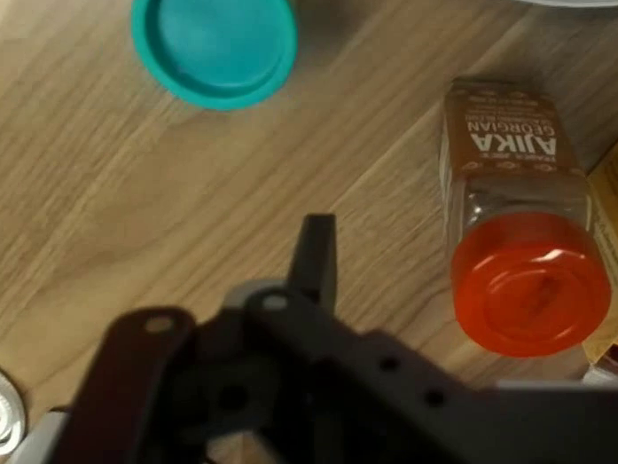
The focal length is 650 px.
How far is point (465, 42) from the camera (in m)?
0.25
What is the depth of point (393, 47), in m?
0.26
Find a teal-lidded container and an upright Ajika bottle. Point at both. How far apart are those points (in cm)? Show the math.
Teal-lidded container: pixel (216, 28), depth ≈ 20.2 cm
Upright Ajika bottle: pixel (516, 132), depth ≈ 22.0 cm
Offset in the image plane ≈ 10.2 cm
Depth offset = 22.0 - 20.2 = 1.8 cm
Distance = sqrt(offset in the image plane^2 + depth offset^2) = sqrt(10.2^2 + 1.8^2) = 10.4 cm
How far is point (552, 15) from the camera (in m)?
0.25
